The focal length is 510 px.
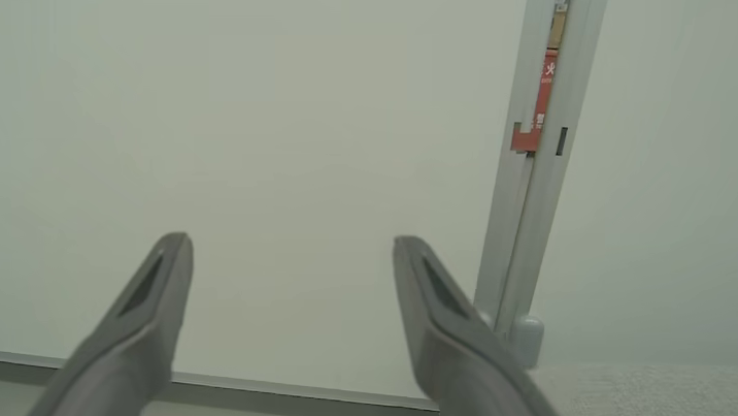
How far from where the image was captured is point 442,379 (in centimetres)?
8.6

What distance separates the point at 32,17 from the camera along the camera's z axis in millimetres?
583

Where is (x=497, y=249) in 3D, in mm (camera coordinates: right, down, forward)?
(168, 56, 719)

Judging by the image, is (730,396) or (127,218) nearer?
(730,396)

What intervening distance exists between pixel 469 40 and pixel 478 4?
4.1cm

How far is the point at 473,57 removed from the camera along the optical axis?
634mm

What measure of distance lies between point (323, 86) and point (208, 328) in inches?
15.72

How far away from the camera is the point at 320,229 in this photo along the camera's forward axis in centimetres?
69.7

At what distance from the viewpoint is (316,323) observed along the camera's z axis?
0.744 meters

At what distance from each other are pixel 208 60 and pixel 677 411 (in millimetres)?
580

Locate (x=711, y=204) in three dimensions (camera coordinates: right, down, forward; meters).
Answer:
(0.421, -0.004, 0.703)

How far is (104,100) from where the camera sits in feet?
2.049

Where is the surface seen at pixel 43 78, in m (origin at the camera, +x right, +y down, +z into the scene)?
(-0.432, -0.174, 0.610)

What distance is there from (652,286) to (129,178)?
2.366 feet

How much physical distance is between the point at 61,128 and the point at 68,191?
9.2 cm

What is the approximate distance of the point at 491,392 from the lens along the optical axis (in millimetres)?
76

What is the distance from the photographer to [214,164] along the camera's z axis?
26.01 inches

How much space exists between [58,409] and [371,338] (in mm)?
710

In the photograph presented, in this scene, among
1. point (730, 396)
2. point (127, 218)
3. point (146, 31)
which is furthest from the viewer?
point (127, 218)

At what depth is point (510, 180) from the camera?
2.258 ft

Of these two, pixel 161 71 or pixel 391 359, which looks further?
pixel 391 359

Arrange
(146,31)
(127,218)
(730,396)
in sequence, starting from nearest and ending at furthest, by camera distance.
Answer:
1. (730,396)
2. (146,31)
3. (127,218)
